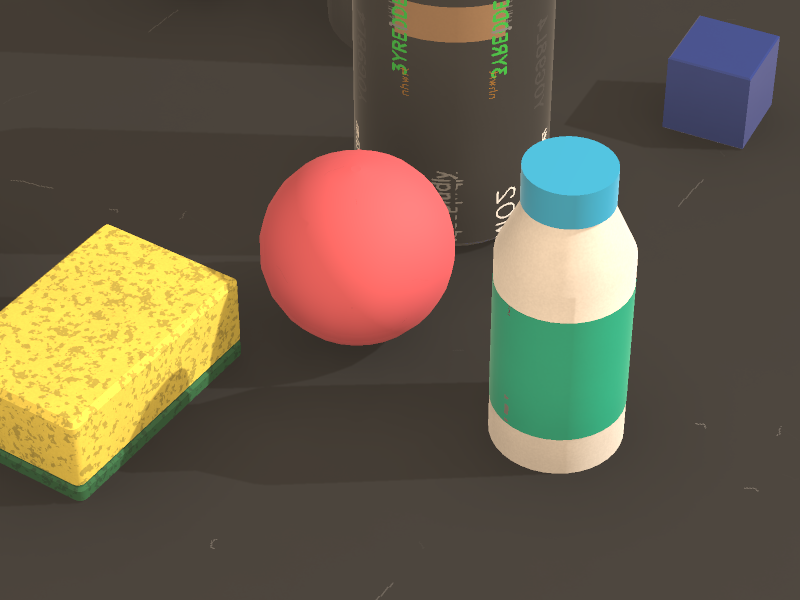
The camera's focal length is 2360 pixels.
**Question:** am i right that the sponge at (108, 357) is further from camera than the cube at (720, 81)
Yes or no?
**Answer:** no

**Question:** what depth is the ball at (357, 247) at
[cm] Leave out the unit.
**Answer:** 77.2

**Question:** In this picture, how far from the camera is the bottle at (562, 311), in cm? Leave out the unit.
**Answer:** 72.5

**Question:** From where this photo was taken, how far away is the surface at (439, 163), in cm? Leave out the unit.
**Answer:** 82.8

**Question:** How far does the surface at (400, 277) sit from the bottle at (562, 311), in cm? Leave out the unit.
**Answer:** 7.4

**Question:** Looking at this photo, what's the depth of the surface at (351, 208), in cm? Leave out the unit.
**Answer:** 77.5

